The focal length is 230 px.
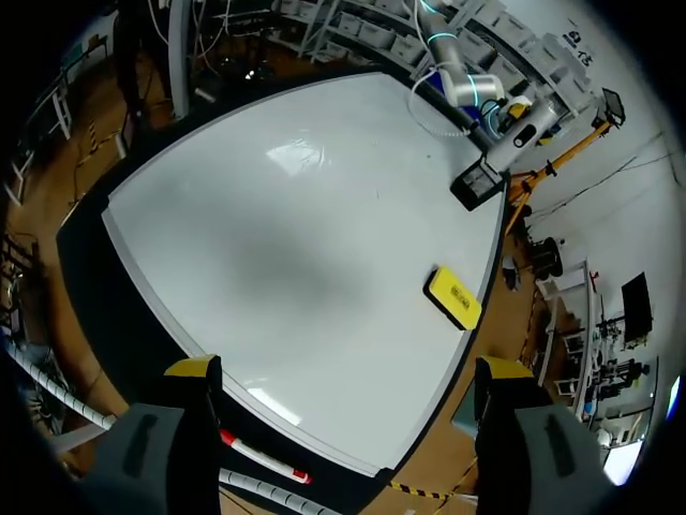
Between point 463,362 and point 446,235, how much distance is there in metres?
0.226

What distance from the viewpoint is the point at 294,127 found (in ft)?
1.140

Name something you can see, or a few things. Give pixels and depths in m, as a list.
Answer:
- eraser (452, 297): 0.312 m
- holder (479, 182): 0.399 m

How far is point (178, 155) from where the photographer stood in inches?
9.98

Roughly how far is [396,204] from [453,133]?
446 mm

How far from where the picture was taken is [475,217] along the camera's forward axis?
446 millimetres

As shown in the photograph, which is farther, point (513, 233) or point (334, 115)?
point (513, 233)

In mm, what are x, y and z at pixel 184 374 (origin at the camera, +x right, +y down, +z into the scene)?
(-64, 44, 63)

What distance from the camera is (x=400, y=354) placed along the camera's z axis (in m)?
0.280

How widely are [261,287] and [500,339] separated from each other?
1.857 meters

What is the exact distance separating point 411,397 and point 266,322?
0.216 m

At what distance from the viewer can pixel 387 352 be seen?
275 millimetres

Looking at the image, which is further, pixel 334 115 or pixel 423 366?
pixel 334 115

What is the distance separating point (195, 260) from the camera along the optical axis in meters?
0.227

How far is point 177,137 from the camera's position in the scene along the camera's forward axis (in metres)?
0.260

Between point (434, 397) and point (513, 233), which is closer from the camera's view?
point (434, 397)

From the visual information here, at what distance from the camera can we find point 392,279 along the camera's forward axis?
1.028 feet

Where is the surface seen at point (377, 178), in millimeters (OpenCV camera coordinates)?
(50, -145, 370)
